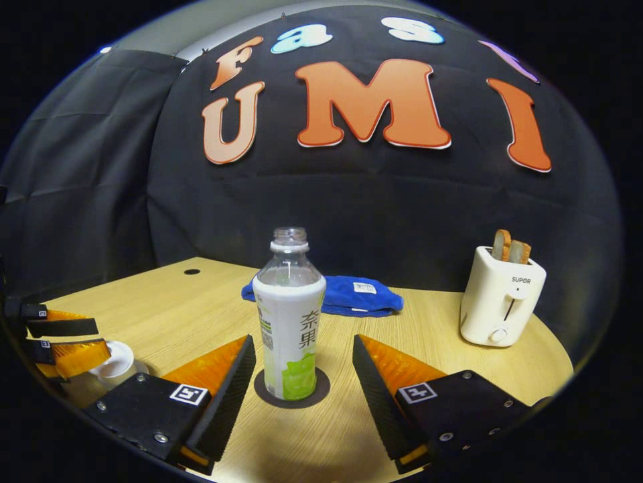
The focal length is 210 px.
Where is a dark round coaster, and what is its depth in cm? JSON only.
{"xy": [321, 390], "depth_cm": 20.1}
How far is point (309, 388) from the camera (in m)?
0.185
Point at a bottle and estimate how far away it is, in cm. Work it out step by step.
Pixel: (289, 284)
Edges: (258, 313), (319, 313)
Apparent size = 319 - 258 = 61 px
Real size ≈ 4.6 cm
Depth = focal length × real size / apparent size = 210 × 4.6 / 61 = 15.8 cm
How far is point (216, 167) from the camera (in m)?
0.601
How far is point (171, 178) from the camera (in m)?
0.680
